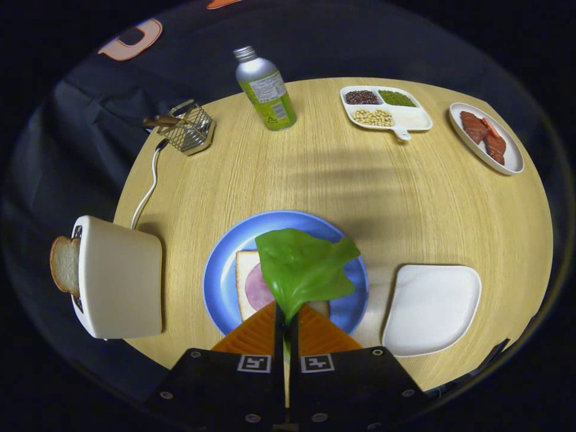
Give me the range from the camera to the white tray @ (432, 309). (Unit: centimeters) Round it.
=> It's roughly 17 cm from the lens.
Can you tell if the blue plate @ (221, 270) is more than 10 cm away from the camera? Reply YES or NO.
=> YES
Check whether the distance from the camera to the spot at (392, 226) is below 17 cm. Reply YES or NO.
=> NO
